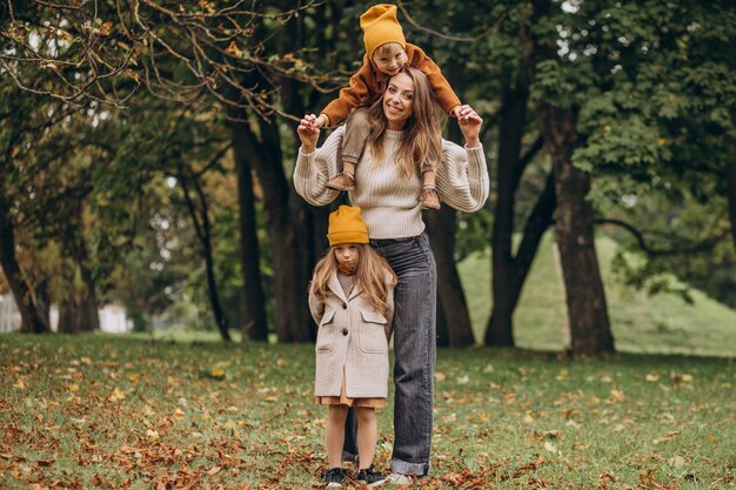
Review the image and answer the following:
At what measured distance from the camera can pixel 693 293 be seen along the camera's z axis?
1344 inches

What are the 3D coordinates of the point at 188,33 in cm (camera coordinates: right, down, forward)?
(-177, -209, 939)

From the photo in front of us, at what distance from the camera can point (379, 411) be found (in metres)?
8.56

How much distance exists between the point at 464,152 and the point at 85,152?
1156cm

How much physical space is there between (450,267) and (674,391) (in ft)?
21.2

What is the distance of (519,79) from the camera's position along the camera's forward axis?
1677 cm

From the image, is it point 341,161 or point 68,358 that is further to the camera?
point 68,358

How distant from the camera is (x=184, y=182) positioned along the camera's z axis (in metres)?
17.9

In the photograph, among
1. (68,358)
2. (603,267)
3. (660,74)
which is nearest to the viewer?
(68,358)

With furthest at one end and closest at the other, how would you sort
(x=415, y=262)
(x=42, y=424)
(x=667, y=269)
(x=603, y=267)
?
(x=603, y=267), (x=667, y=269), (x=42, y=424), (x=415, y=262)

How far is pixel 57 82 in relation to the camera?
10.7m

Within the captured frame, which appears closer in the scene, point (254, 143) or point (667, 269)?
point (254, 143)

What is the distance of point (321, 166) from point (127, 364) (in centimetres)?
596

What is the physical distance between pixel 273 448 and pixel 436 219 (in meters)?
10.6

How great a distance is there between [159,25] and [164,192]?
407 inches

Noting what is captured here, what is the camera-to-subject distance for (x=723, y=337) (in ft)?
97.7

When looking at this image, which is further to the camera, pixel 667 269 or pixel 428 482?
pixel 667 269

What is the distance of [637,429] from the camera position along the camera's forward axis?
8102mm

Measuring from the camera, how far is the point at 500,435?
7.56m

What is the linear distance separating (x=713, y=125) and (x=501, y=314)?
5.97m

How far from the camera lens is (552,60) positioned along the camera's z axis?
12.8m

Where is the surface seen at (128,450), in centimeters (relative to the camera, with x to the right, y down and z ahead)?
(-141, 121, 562)

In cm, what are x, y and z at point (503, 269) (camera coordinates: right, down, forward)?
(258, 47, 1811)
